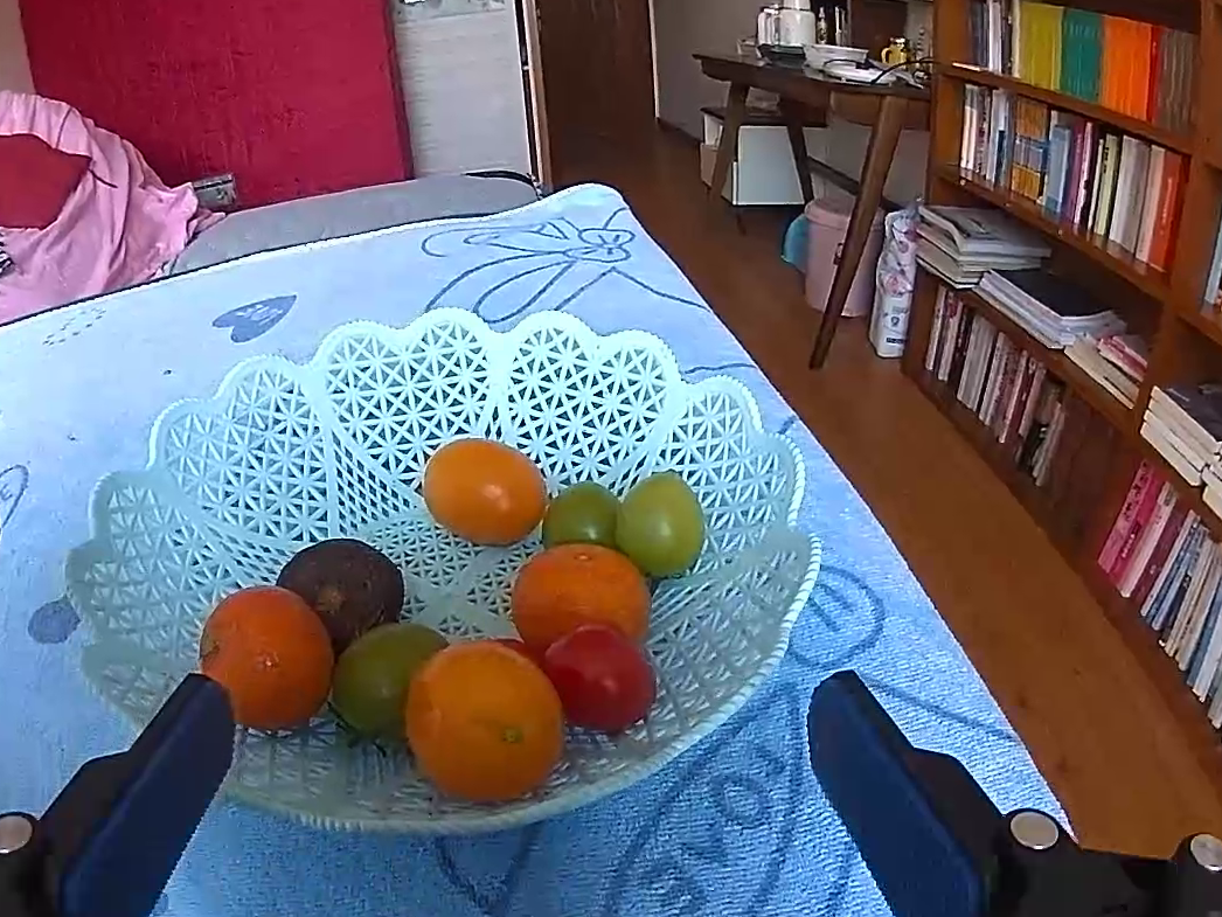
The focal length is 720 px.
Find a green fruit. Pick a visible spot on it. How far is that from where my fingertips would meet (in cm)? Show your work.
Where the fingertips would meet: pixel (518, 679), depth: about 12.9 cm
Green fruit: pixel (661, 519), depth: about 21.1 cm
Ahead = object depth - fingertip depth = 21.1 - 12.9 = 8.2 cm
Right of the fingertips: about 4.3 cm
Down from the fingertips: about -2.5 cm
Distance = sqrt(ahead^2 + right^2 + down^2) = sqrt(8.2^2 + 4.3^2 + (-2.5)^2) = 9.6 cm
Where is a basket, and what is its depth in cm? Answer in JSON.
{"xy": [298, 456], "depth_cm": 27.0}
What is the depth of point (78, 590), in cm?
16.8
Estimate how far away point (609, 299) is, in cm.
41.9
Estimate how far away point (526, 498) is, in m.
0.241
